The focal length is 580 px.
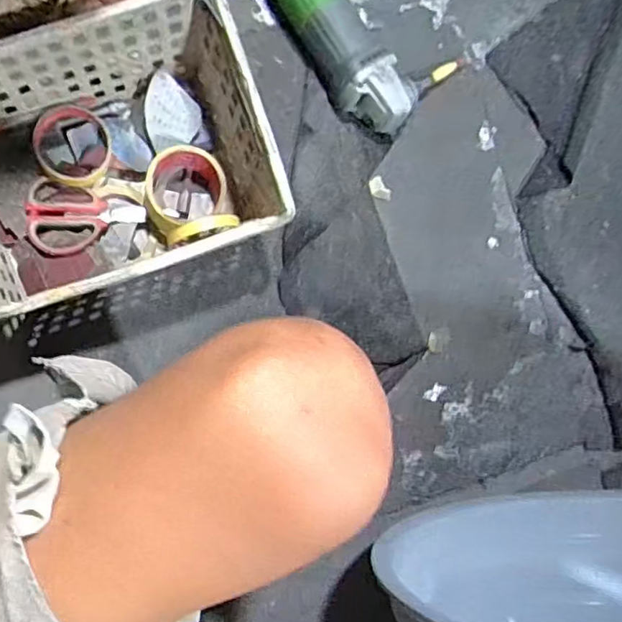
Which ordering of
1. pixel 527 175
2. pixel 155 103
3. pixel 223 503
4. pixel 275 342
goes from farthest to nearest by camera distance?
pixel 527 175 → pixel 155 103 → pixel 275 342 → pixel 223 503

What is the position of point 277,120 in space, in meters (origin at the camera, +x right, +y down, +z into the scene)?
(-0.044, -0.214, 0.711)

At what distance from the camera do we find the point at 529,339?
2.364ft

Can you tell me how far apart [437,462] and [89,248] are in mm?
472

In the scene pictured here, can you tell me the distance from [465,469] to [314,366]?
523 mm

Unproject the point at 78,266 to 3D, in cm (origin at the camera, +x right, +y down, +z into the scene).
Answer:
(-26.2, -4.7, 63.5)

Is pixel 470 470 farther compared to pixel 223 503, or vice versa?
pixel 470 470

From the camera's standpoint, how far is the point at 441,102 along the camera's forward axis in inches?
29.17

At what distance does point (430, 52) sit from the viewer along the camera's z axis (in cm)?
74.1

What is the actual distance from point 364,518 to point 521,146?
0.621 meters

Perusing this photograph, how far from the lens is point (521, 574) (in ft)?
2.181

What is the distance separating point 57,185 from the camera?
63.6 centimetres

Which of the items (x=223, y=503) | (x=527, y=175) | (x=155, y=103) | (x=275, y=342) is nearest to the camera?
(x=223, y=503)

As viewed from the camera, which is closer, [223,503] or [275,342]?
[223,503]

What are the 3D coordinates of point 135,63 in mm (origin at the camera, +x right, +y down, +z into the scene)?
(-191, -258, 645)

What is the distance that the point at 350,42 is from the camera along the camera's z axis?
2.244 ft

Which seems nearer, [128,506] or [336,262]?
[128,506]

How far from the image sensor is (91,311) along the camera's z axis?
0.659 metres

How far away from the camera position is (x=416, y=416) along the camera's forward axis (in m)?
0.690

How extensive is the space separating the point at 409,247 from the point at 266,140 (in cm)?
23.4

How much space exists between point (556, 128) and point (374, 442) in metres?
0.625

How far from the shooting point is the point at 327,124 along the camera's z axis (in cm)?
71.0

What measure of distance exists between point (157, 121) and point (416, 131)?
0.981ft
